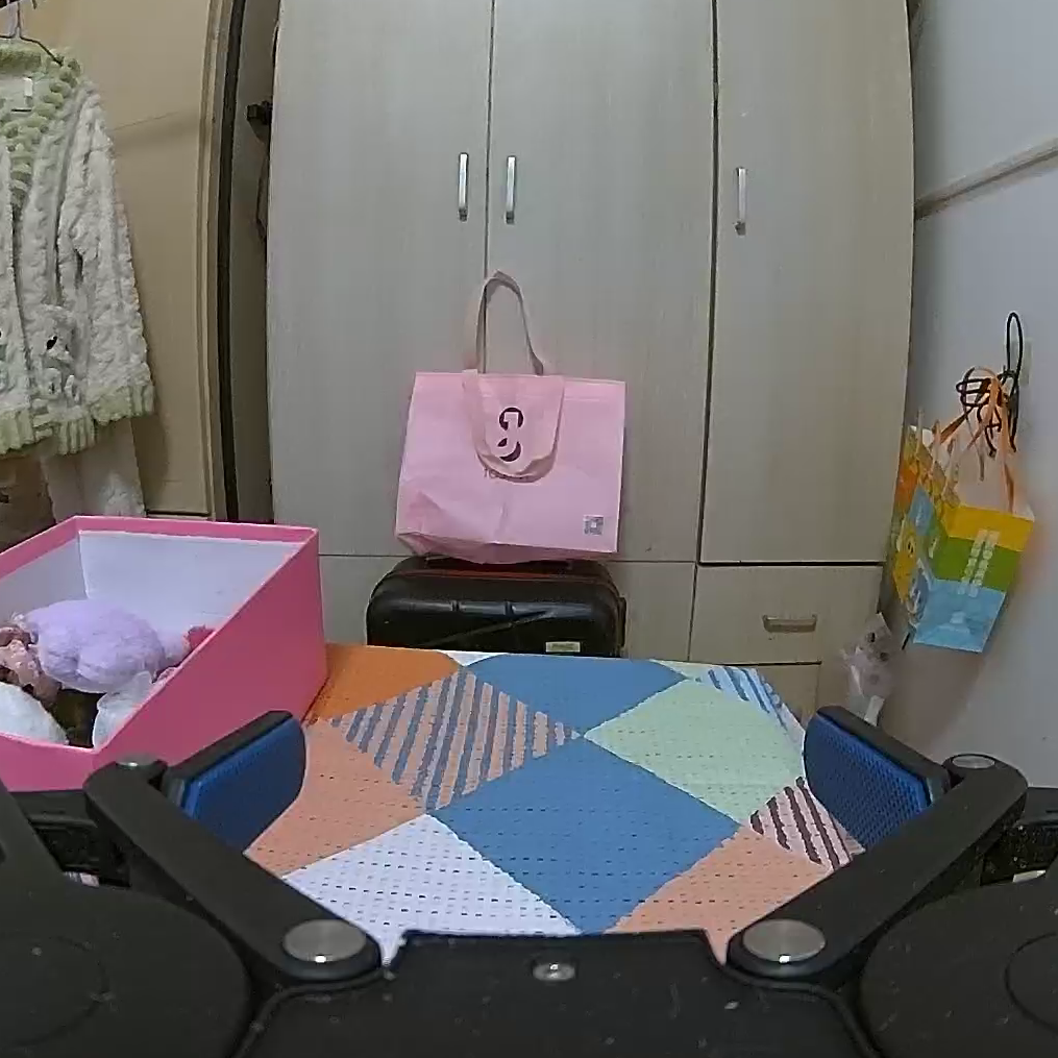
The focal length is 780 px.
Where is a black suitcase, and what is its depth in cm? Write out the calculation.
Location: (498, 605)
Opposite edges: (369, 601), (626, 610)
Span in the image = sqrt((626 - 369)**2 + (610 - 601)**2) = 257 px
Real span ~ 35.7 cm
Depth = focal length * real span / span in the image = 780 * 35.7 / 257 = 108.4 cm
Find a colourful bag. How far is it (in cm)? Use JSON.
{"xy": [963, 537], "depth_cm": 80.9}
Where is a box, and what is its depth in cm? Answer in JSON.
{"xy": [221, 641], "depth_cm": 34.2}
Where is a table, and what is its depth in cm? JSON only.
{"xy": [588, 788], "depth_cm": 42.1}
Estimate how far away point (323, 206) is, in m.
1.089
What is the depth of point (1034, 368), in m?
0.803
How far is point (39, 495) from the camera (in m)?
1.265
